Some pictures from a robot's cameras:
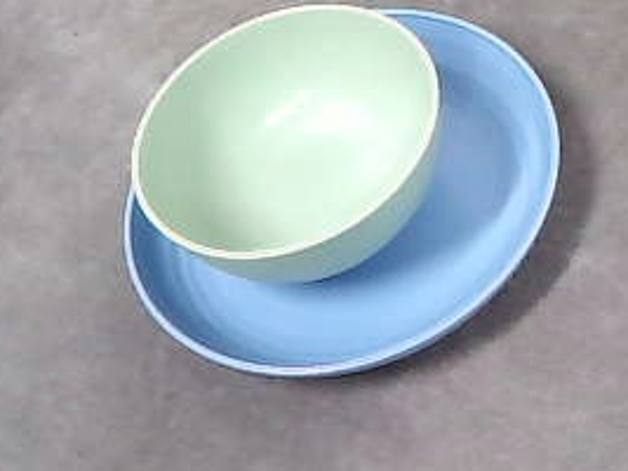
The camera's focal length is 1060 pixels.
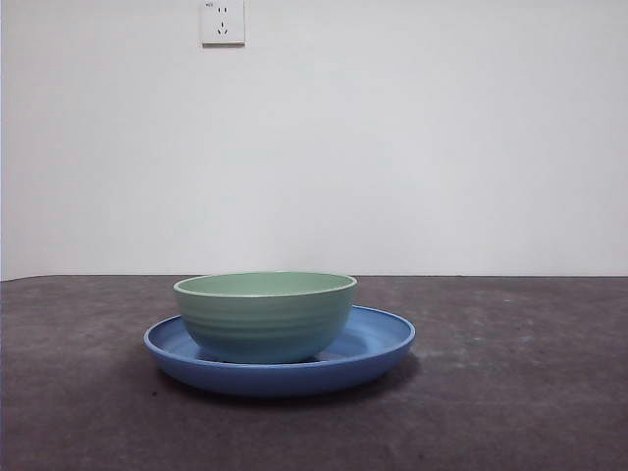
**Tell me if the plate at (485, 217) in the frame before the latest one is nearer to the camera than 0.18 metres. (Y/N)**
N

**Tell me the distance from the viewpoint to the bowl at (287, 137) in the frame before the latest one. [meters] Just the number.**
0.501

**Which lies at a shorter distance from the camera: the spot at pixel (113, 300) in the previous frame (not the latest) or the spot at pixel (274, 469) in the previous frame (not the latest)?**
spot at pixel (274, 469) in the previous frame (not the latest)

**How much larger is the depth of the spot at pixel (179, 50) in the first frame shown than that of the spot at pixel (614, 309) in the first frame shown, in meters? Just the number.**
0.173

